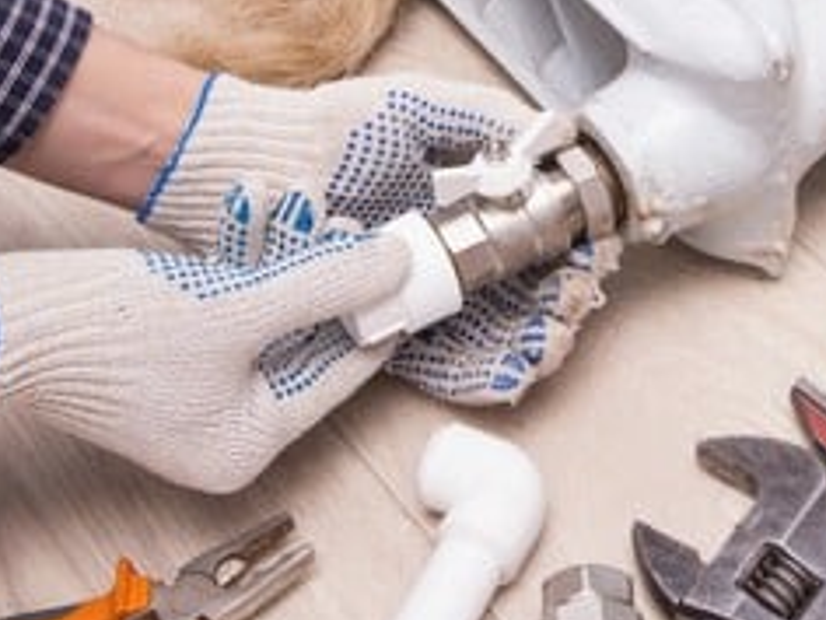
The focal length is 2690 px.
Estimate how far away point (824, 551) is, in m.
1.008
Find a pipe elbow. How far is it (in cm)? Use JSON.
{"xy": [484, 495], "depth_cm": 101.3}
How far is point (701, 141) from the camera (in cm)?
104.6
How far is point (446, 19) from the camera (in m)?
1.247
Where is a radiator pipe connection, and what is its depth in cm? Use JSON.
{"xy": [498, 222], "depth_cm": 102.4}
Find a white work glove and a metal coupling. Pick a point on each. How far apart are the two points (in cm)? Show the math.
White work glove: pixel (376, 190), depth ~ 108.5 cm
Metal coupling: pixel (530, 218), depth ~ 102.5 cm
Offset in the image plane ~ 6.7 cm
Depth offset = 108.5 - 102.5 = 6.0 cm
Total distance = sqrt(offset in the image plane**2 + depth offset**2) = sqrt(6.7**2 + 6.0**2) = 9.0 cm
